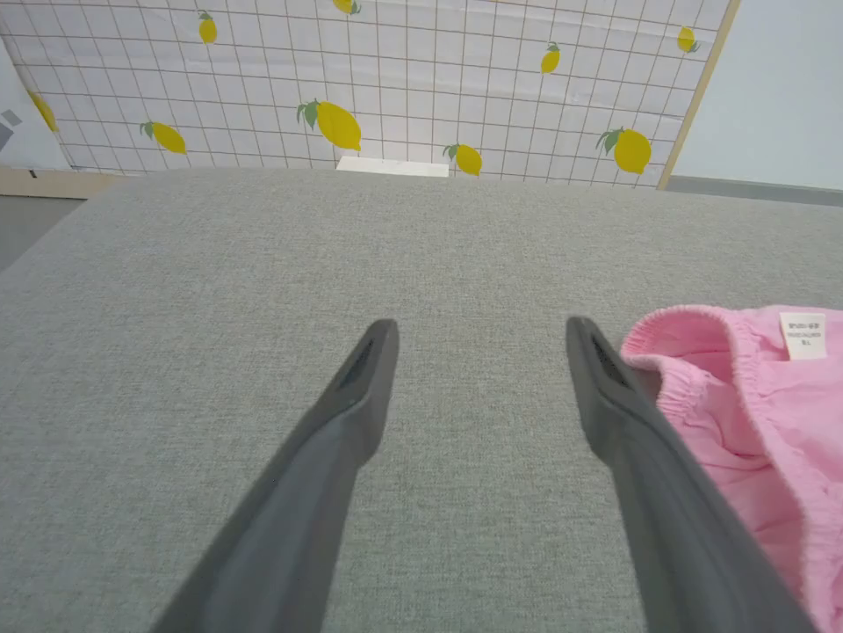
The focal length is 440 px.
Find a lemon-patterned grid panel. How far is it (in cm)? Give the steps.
Position in the image: (396, 79)
Edge pixels: (38, 93), (695, 93)
Apparent size = 695 − 38 = 657 px
Real size ≈ 113.9 cm
Depth = focal length × real size ÷ apparent size = 440 × 113.9 ÷ 657 = 76.3 cm
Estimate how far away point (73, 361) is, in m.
0.209
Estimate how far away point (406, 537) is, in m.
0.158
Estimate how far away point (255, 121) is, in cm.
76.6
